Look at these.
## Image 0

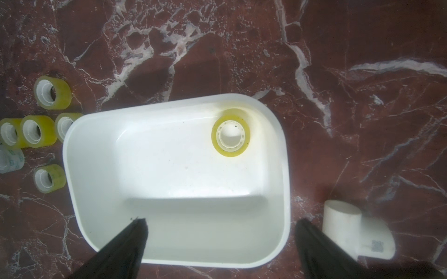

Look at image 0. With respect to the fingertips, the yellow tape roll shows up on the left side of the frame.
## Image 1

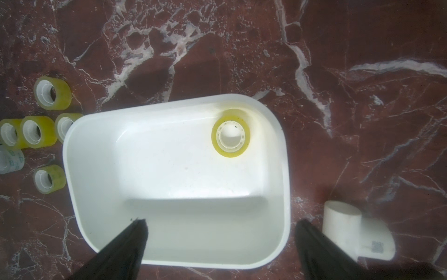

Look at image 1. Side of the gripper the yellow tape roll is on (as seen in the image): left
